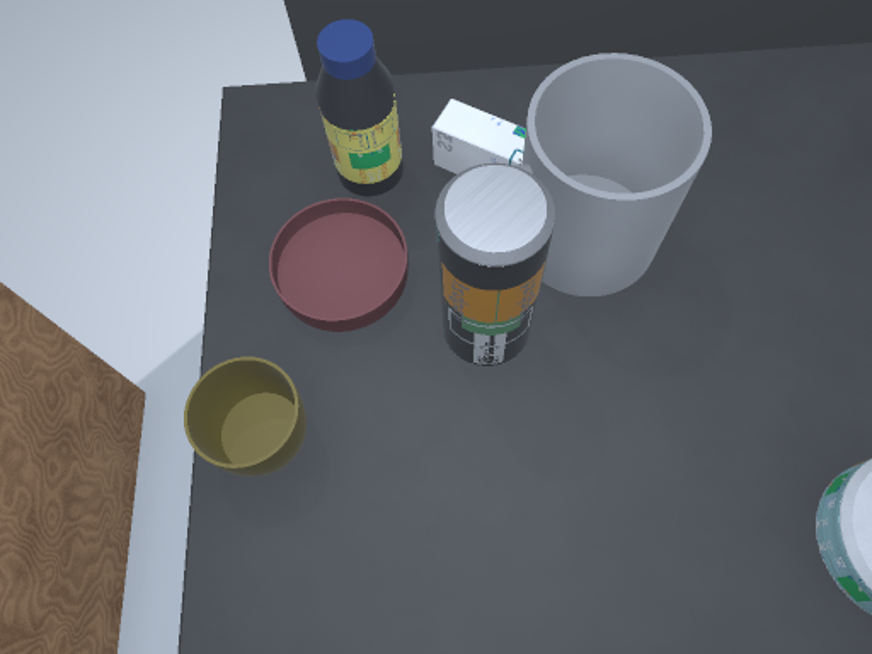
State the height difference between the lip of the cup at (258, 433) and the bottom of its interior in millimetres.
42
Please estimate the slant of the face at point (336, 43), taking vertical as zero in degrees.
90
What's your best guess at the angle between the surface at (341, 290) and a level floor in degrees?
0
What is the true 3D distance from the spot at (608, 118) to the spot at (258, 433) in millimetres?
275
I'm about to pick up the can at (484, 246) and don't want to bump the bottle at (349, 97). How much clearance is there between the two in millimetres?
91
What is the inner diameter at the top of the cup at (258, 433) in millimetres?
57
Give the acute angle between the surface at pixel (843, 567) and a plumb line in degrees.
0
